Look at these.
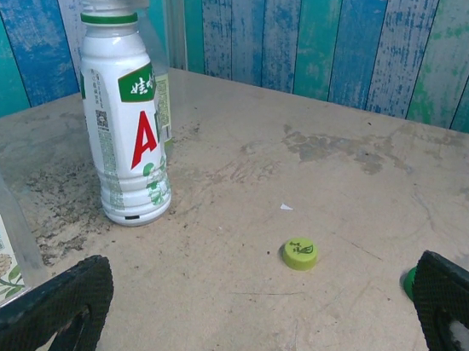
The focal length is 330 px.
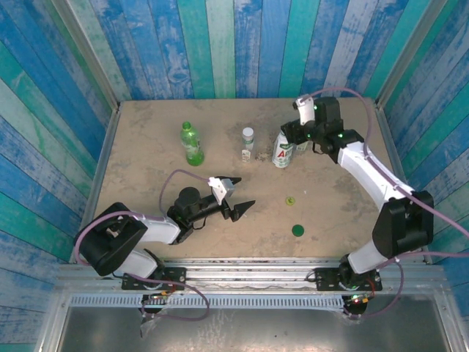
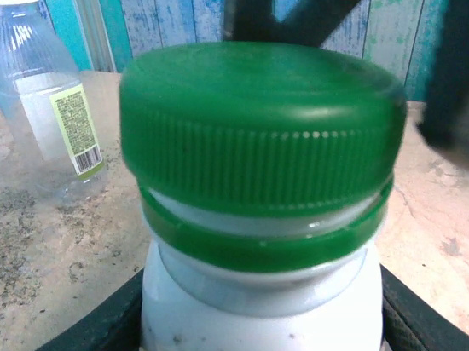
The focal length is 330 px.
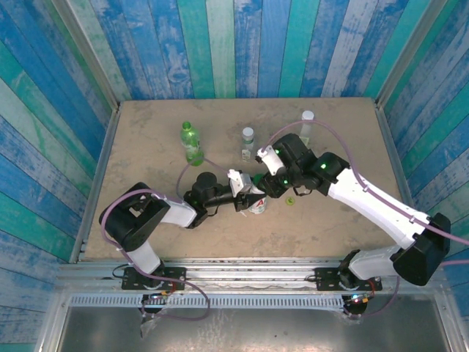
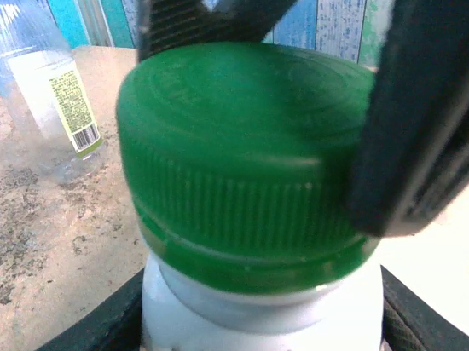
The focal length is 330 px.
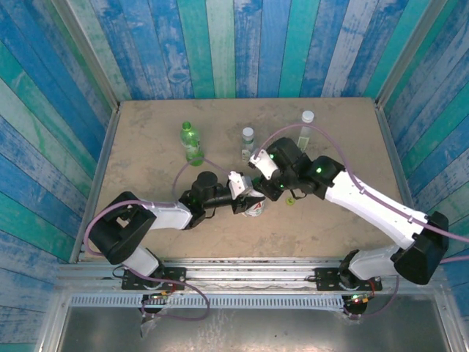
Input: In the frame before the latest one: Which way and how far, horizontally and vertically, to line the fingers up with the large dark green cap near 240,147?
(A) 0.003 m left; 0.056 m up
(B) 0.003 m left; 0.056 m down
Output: A
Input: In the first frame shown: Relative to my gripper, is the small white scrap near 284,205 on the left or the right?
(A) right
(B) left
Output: A
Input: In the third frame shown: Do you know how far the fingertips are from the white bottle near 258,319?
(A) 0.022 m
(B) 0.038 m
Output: B
